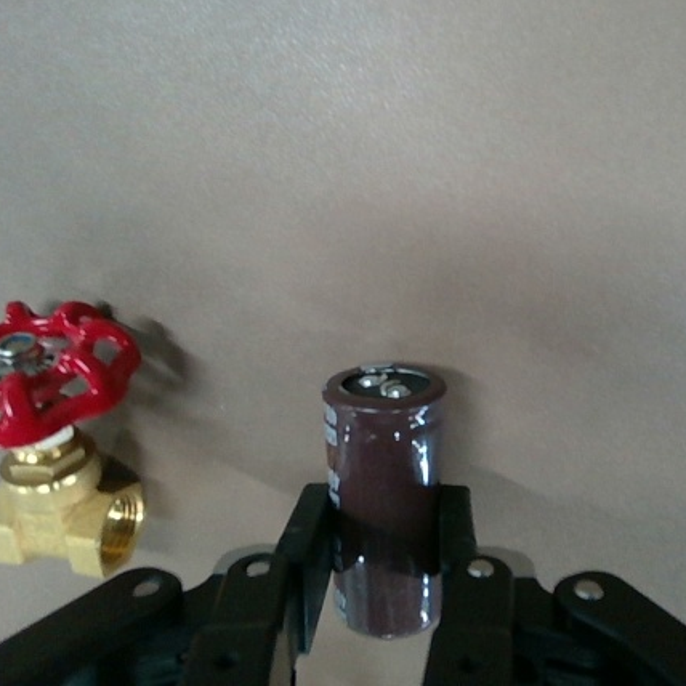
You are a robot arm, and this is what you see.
### How long is the capacitor located at (x=383, y=409) in reality, in centimeters? A rough figure will do. Answer in a sentence.
That's around 7 cm.

### The red handwheel located at (x=53, y=372) is how far from the camera, in centimeters? A rough figure will do. Tell me briefly.
About 14 cm from the camera.

